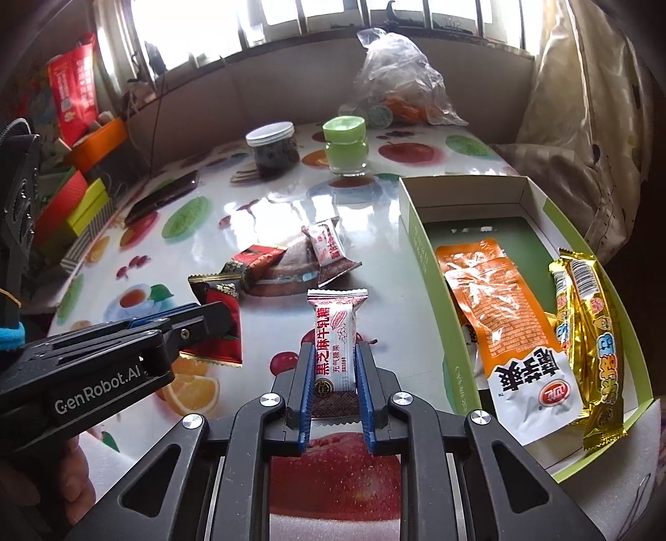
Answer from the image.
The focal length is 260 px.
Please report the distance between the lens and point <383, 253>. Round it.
20 cm

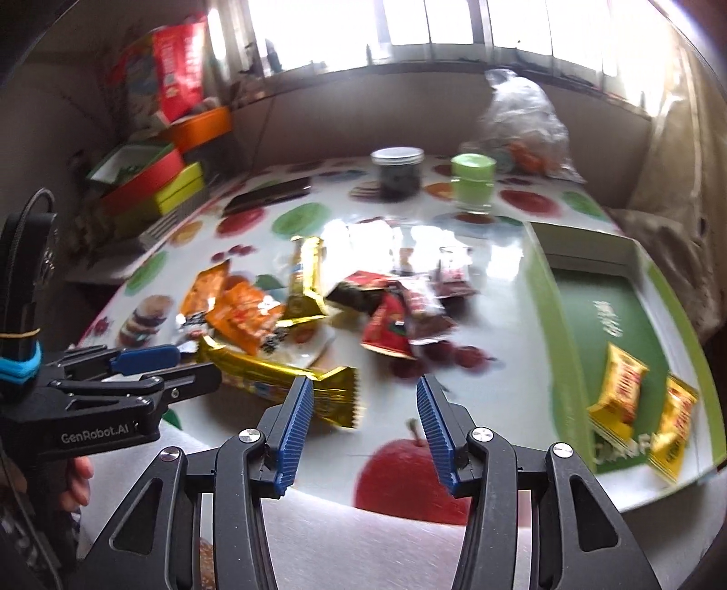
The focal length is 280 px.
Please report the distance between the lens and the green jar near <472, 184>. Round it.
30 cm

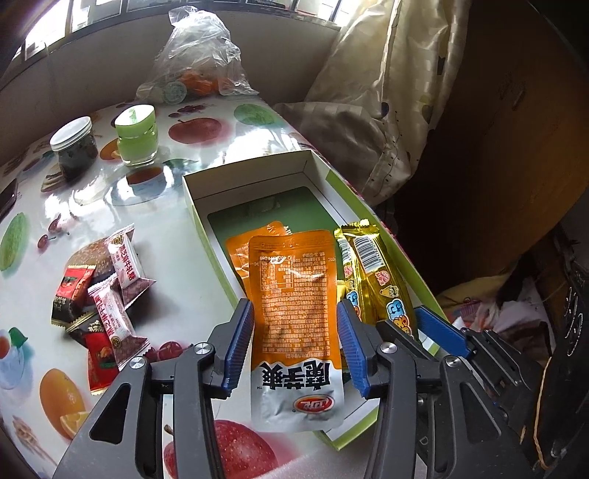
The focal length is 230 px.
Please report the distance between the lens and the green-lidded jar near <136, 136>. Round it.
19 cm

